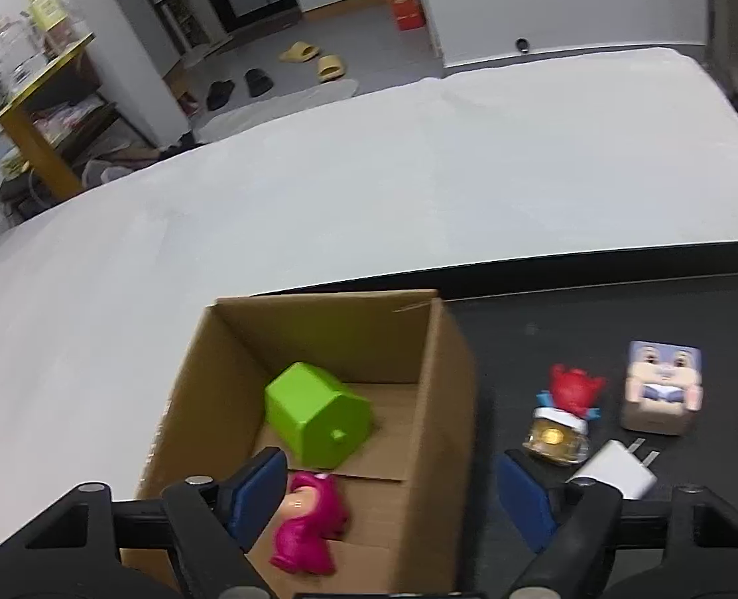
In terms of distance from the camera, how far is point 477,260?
0.388m

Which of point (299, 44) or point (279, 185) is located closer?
point (279, 185)

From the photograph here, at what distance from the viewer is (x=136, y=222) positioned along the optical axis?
0.647m

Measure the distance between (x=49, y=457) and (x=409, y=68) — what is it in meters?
1.642

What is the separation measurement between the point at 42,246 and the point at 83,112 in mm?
971

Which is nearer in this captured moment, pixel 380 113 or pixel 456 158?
pixel 456 158

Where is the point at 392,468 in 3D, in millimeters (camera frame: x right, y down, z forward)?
(14, 102, 287)

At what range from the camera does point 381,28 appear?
201.3cm

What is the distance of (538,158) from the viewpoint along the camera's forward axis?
44.2cm

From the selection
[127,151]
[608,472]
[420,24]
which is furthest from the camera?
[420,24]

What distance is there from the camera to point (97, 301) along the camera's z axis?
22.02 inches

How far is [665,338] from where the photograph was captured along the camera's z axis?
0.283 metres

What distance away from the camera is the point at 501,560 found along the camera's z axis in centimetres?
24.0

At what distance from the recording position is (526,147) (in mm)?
459

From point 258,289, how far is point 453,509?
0.293 m

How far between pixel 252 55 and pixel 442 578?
263.4 centimetres

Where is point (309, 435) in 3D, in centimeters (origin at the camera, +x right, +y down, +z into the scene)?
(-3.4, 7.6, 27.2)
